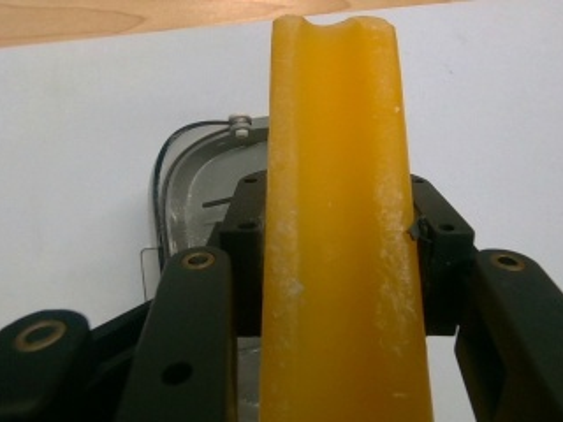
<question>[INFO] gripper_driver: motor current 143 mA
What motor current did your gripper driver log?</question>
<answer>The logged motor current was 143 mA.</answer>
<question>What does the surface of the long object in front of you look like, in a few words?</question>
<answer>Waxy with whitish scuffs</answer>
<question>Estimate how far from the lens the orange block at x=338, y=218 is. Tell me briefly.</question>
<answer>Close to 3.2 inches.</answer>
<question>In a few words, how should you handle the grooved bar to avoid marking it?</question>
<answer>Grip it gently and evenly</answer>
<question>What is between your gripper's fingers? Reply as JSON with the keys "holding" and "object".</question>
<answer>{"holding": true, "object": "long yellow-orange grooved bar"}</answer>
